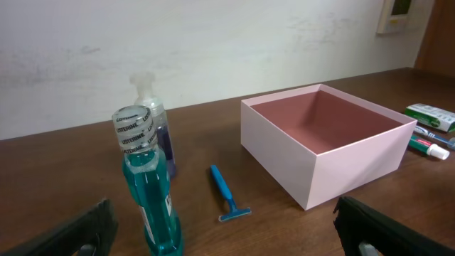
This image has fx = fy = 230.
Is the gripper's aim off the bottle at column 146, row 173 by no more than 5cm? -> Nope
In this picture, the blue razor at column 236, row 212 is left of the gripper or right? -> Right
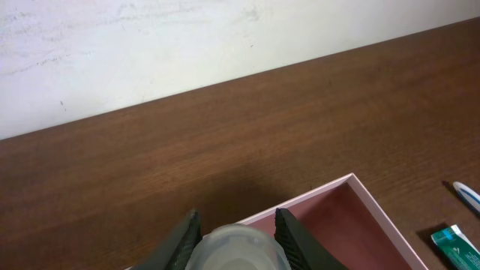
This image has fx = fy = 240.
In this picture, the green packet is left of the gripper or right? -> Right
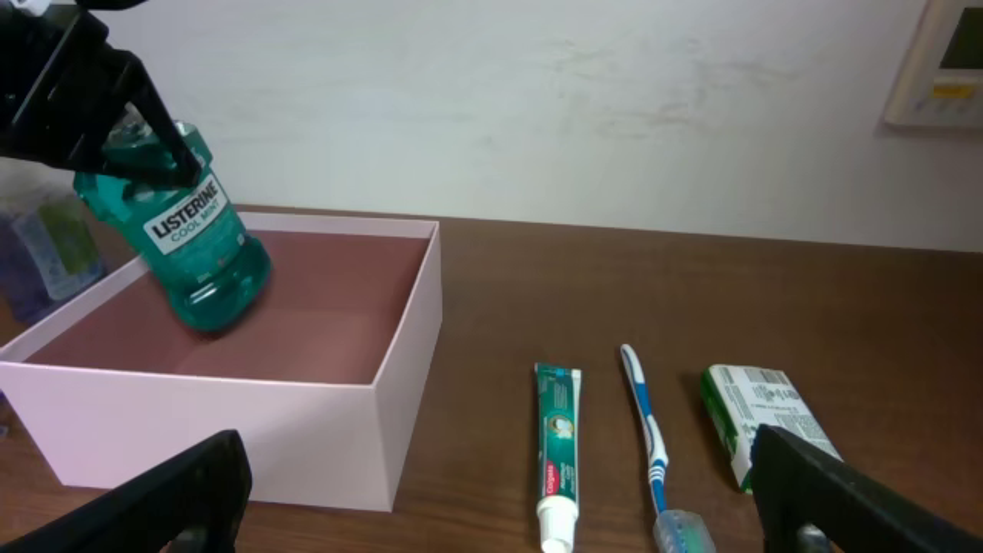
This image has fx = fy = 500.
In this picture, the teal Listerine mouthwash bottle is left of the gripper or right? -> Left
